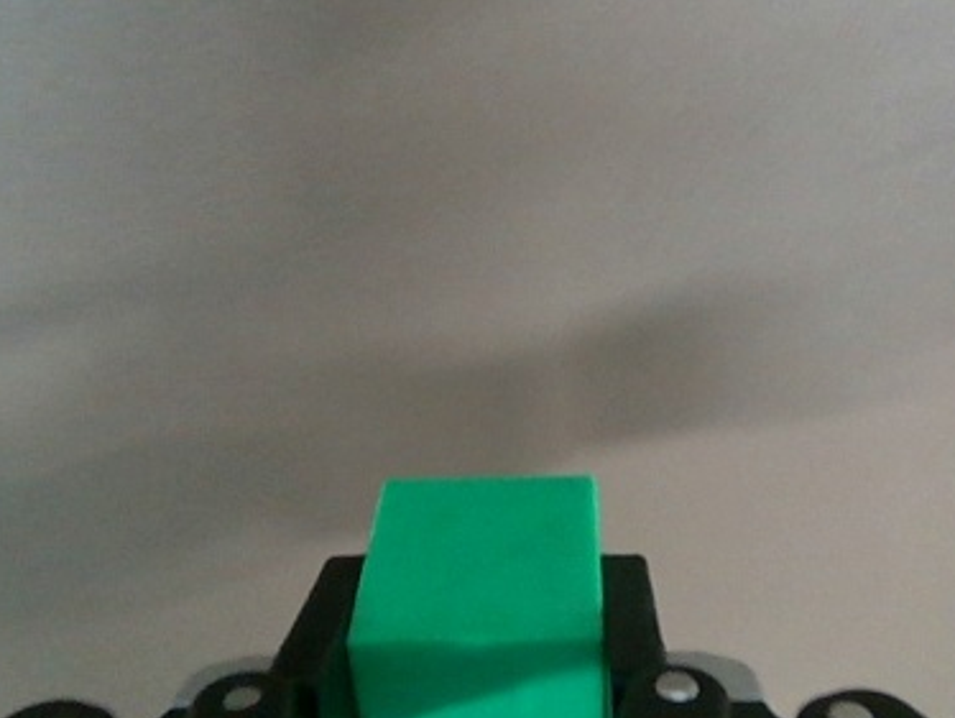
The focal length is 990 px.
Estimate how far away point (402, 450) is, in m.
0.219
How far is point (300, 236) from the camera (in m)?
0.193
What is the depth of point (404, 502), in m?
0.156
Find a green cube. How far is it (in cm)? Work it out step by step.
Location: (478, 663)
Edges: (351, 642), (601, 642)
Size in the image = 601 - 351 = 250 px
Actual size: about 3.3 cm
Depth = focal length * actual size / size in the image = 990 * 3.3 / 250 = 13.1 cm
